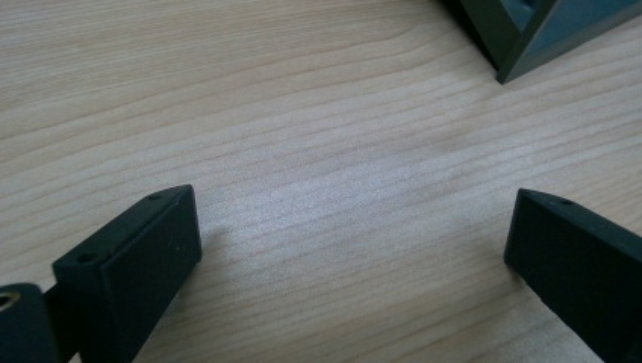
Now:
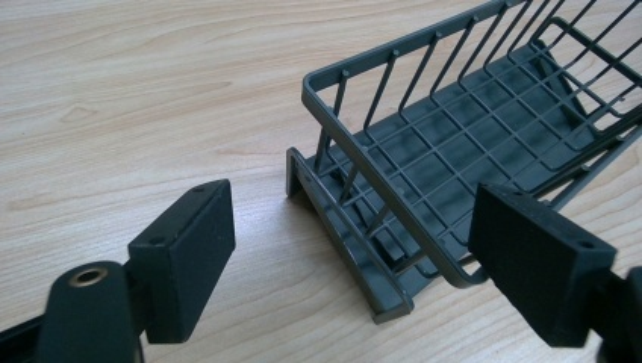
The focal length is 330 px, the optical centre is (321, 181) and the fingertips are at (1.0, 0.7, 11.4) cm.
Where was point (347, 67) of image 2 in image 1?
out of view
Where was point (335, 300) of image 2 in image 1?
[441, 57]
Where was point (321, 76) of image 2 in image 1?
out of view
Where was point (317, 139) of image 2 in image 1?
out of view
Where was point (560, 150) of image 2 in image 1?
out of view
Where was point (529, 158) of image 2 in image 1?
out of view
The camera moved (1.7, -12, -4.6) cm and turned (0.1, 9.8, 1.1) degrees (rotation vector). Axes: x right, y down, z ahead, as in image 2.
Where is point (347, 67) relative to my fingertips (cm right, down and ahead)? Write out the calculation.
In image 1: out of view, so can't triangulate
Estimated depth ≈ 12.7 cm
Right of the camera = (x - centre x) · depth / focal length = (347 - 321) · 12.7 / 330 = 1.0 cm
Down from the camera = (y - centre y) · depth / focal length = (67 - 181) · 12.7 / 330 = -4.4 cm
Offset = (right, down, depth) - fingertips = (1.0, -4.4, 12.7) - (1.0, 0.7, 11.4) = (0.0, -5.1, 1.3) cm
Between the fingers? no
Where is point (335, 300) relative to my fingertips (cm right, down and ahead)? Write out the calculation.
In image 1: (441, 57)
Lens distortion: small
With the camera's turn undone = (441, 57) rotated by (-0.1, -9.8, -1.1) degrees = (378, 62)
Disparity in y = 62 - 300 = -238 px
Pixels from centre = 62 - 181 = -119 px
Depth = (focal length · move down - pixels from centre · move ahead) / disparity = (330 · (-12) - (-119) · (-4.6)) / (-238) = (-3960 - 547.4) / (-238) = -4507.4 / (-238) = 18.9 cm
Right of the camera = (x - centre x) · depth / focal length = (335 - 321) · 18.9 / 330 = 0.8 cm
Down from the camera = (y - centre y) · depth / focal length = (300 - 181) · 18.9 / 330 = 6.8 cm
Offset = (right, down, depth) - fingertips = (0.8, 6.8, 18.9) - (1.0, 0.7, 11.4) = (-0.2, 6.1, 7.5) cm
Between the fingers? no
